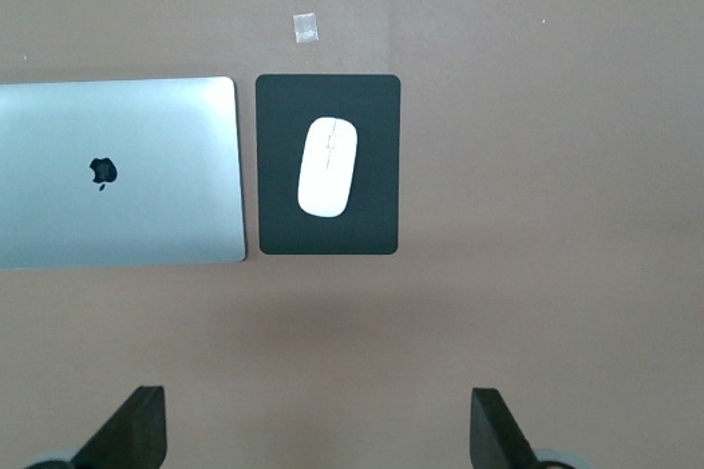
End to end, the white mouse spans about 113 millimetres.
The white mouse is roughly 59 millimetres across.
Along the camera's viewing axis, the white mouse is 588 millimetres out.
